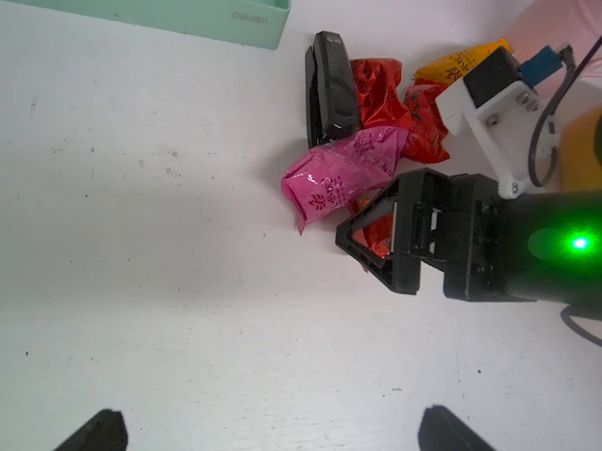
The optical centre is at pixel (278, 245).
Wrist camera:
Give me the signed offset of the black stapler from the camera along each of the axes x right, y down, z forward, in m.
(0.046, -0.115, 0.262)
